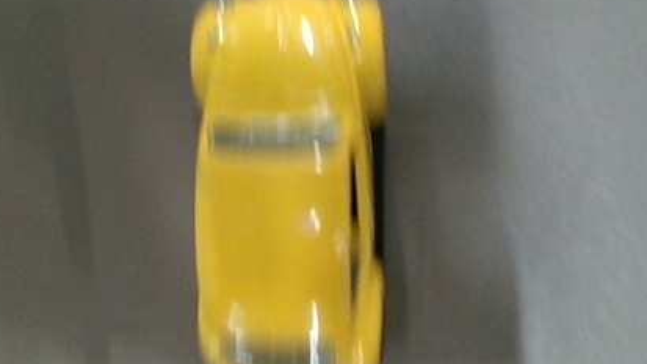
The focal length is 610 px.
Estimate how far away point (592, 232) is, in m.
0.147
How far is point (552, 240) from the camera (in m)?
0.149
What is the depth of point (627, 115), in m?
0.143
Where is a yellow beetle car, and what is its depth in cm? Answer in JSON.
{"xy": [285, 55], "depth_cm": 12.0}
